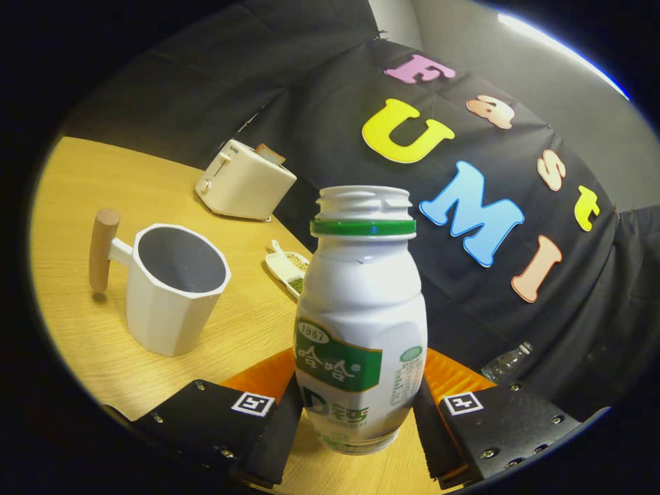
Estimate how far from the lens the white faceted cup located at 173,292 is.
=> I'd say 4.2 inches.
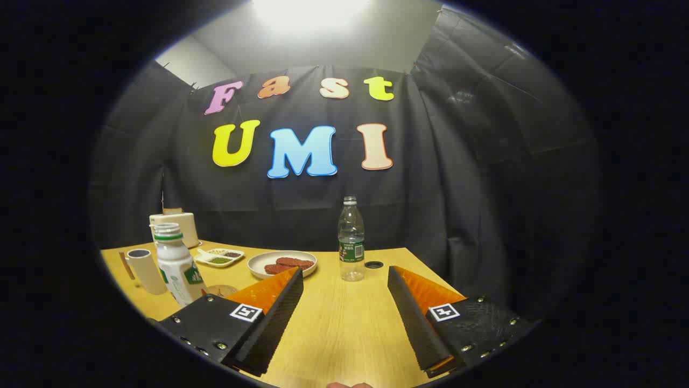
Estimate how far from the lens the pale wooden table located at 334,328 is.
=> I'd say 7.6 inches.
